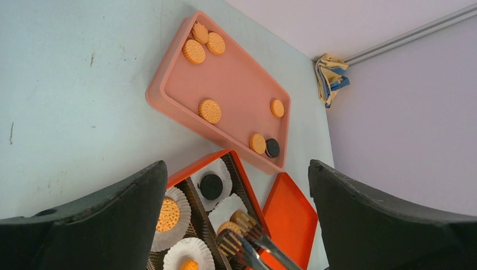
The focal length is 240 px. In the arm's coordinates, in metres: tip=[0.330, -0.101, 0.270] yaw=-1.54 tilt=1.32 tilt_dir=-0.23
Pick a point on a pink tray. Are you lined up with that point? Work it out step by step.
Pink tray: at (169, 84)
Where the gripper would land if it went straight down: (102, 194)
Error right in the picture ~ 0.073 m
Error up in the picture ~ 0.190 m
Picture right, in the arm's axes = (cos(yaw), sin(yaw)) = (cos(-1.54), sin(-1.54)) = (0.031, -1.000)
Picture up, in the arm's axes = (-sin(yaw), cos(yaw)) = (1.000, 0.031)
Move = error right * picture right + error up * picture up = 0.073 * (0.031, -1.000) + 0.190 * (1.000, 0.031) = (0.192, -0.067) m
Goal = tip + move = (0.330, -0.101) + (0.192, -0.067) = (0.522, -0.168) m
Distance to move = sqrt(0.192**2 + (-0.067)**2) = 0.203 m
Lined up (within 0.02 m)? 0.203 >= 0.02, so no
